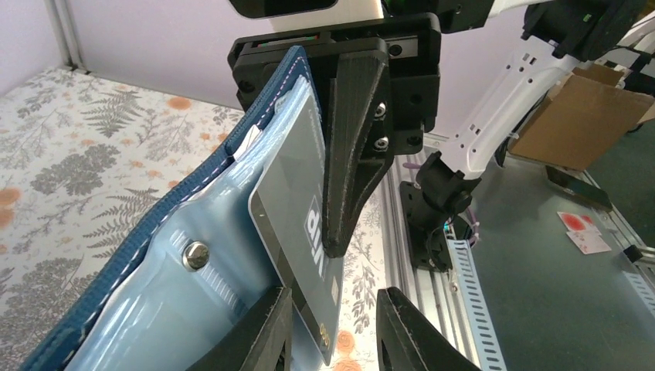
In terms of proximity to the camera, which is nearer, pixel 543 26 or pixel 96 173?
pixel 543 26

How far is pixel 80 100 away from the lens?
2.076ft

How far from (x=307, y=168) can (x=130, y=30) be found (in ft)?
2.58

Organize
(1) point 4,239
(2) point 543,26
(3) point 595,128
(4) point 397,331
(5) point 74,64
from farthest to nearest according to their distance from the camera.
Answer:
(3) point 595,128, (5) point 74,64, (1) point 4,239, (2) point 543,26, (4) point 397,331

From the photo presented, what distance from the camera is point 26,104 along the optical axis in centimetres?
59.0

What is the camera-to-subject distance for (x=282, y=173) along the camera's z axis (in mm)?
90

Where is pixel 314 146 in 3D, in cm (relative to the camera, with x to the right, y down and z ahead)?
(-0.5, -1.3, 11.5)

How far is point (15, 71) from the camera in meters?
0.61

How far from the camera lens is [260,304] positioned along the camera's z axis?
3.09 inches

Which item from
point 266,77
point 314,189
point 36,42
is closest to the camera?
point 314,189

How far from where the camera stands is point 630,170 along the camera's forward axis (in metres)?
2.72

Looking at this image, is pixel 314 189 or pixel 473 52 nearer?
pixel 314 189

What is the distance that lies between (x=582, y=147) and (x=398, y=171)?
20.51 inches

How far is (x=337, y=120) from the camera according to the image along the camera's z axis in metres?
0.13

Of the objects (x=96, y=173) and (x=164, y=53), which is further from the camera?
(x=164, y=53)

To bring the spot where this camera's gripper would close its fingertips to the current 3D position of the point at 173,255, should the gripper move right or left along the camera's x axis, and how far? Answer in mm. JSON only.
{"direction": "left", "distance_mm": 32}

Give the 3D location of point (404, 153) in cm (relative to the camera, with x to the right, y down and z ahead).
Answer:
(4.1, -1.7, 18.4)

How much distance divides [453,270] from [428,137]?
1.268ft

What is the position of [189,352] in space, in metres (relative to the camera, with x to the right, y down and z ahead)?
(-0.027, 0.033, 0.065)

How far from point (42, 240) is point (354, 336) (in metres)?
0.42

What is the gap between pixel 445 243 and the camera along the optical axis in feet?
1.91

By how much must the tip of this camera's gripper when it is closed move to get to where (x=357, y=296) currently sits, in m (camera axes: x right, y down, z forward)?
(0.039, 0.127, 0.387)

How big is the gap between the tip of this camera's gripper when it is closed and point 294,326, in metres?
0.02

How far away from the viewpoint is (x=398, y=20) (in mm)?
150

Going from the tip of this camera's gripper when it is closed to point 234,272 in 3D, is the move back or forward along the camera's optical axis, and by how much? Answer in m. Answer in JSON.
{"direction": "back", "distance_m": 0.019}

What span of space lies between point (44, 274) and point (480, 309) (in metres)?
0.59

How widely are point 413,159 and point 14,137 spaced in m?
0.73
